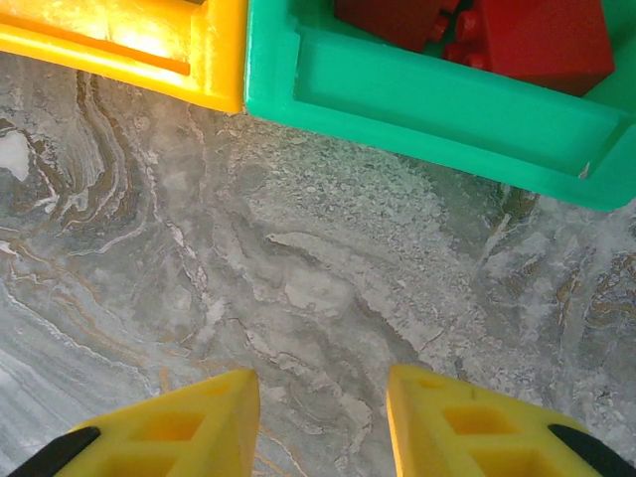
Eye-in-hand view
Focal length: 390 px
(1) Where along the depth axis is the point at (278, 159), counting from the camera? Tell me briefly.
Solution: I'd say 15.1 centimetres.
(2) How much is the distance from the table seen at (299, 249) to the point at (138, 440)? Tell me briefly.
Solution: Roughly 9.0 centimetres.
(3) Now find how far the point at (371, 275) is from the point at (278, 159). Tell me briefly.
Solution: It comes to 5.7 centimetres.
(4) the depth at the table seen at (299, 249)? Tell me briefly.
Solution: I'd estimate 14.4 centimetres.
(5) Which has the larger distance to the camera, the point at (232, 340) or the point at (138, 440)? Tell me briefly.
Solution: The point at (232, 340) is the more distant one.
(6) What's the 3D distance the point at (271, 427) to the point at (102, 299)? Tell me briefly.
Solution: roughly 7.7 centimetres
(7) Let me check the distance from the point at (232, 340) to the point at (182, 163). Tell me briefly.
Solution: Somewhere around 7.0 centimetres.
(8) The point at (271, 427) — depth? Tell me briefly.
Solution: 13.3 centimetres from the camera.
